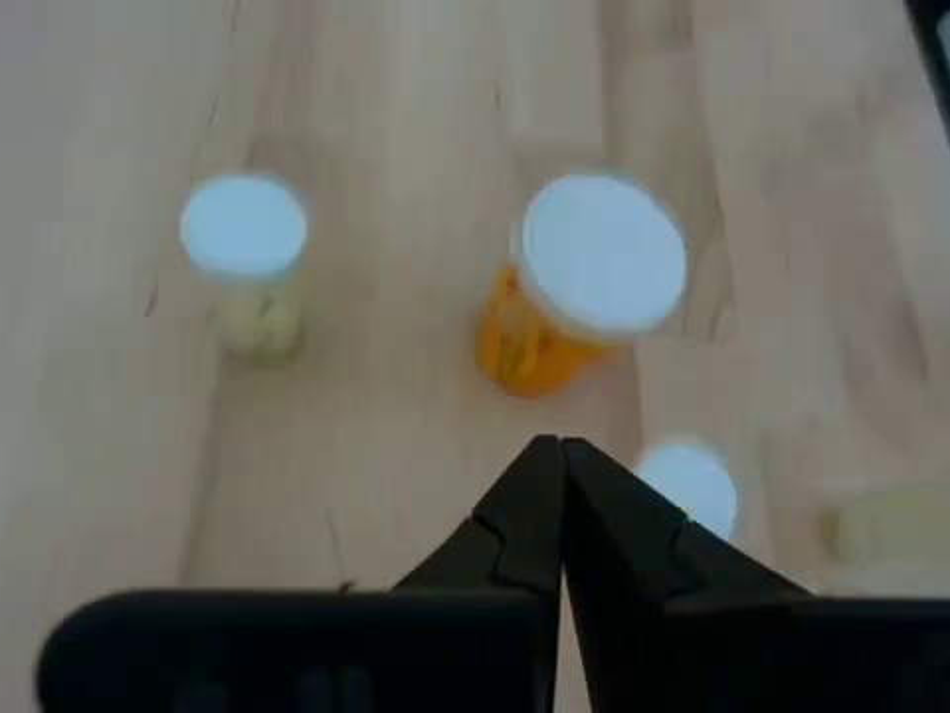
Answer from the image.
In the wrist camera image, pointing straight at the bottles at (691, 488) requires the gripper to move down.
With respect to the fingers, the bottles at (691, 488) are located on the right.
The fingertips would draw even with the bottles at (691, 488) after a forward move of 1.4 in.
